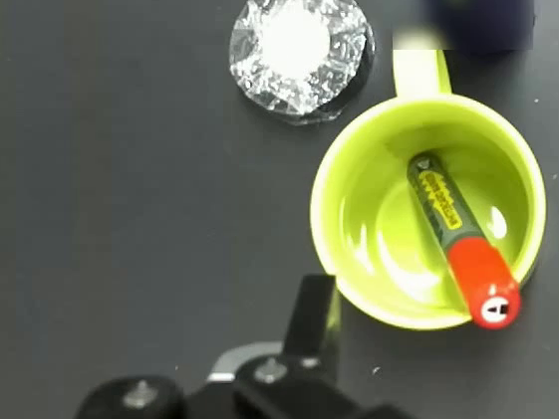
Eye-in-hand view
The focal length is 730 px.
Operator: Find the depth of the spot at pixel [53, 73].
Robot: Roughly 442 millimeters
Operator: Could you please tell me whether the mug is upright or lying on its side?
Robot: It is upright.
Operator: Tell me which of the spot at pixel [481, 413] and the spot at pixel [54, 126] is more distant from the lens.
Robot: The spot at pixel [54, 126]
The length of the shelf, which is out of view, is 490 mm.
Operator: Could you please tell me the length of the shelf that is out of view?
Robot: The shelf is 490 mm long.
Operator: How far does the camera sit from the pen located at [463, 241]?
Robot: Roughly 273 millimeters
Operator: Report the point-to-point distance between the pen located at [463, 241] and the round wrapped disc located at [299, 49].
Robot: Roughly 146 millimeters
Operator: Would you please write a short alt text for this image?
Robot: A robot gripper near a bright mug and a shiny wrapped item on a dark surface.
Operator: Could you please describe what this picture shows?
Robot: A yellow-green mug holding a dark marker with a red end sits on a dark surface, near a round item in shiny clear wrapping, with part of a black gripper at the bottom edge.
